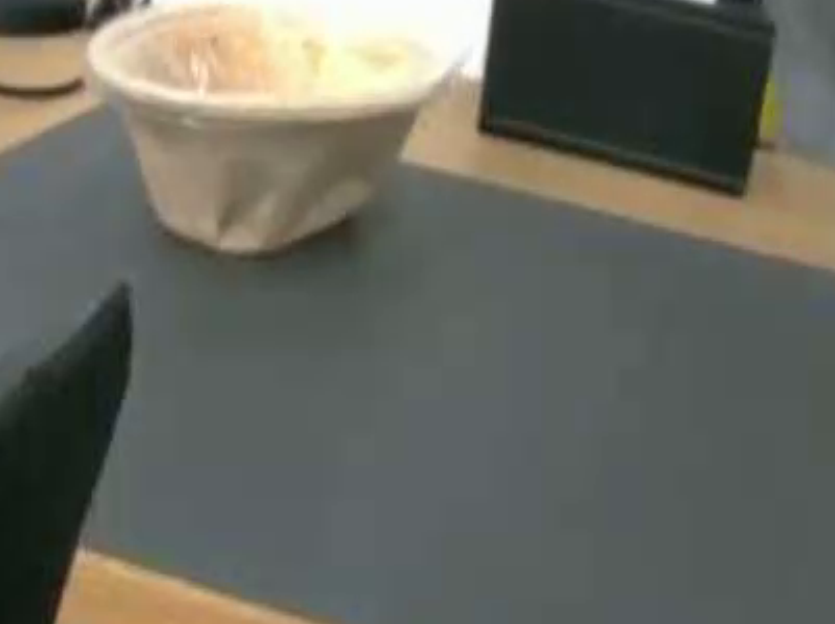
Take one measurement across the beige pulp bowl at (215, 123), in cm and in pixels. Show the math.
Real span ≈ 14.1 cm
Opposite edges: (111, 101), (394, 161)
Span in pixels = √((394 - 111)² + (161 - 101)²) = 289 px
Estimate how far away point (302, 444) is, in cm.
37.4
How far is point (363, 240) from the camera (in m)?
0.535
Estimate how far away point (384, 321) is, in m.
0.462
